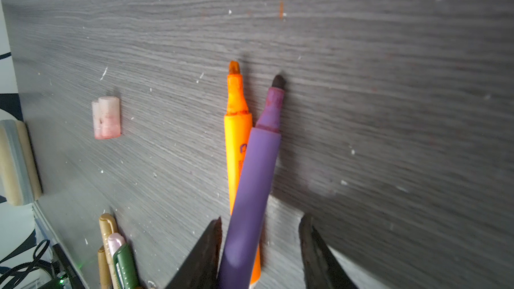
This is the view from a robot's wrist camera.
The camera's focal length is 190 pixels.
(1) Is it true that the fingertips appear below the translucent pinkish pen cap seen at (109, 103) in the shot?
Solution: Yes.
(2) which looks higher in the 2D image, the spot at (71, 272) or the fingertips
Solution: The fingertips.
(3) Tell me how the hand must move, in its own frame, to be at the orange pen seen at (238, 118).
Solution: Left: 1.1 centimetres; up: 4.4 centimetres; forward: 2.5 centimetres.
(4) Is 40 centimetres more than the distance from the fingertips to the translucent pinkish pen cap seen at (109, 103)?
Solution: Yes.
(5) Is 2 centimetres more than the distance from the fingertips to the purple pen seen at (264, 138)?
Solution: No.
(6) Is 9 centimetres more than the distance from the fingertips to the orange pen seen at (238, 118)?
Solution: Yes.
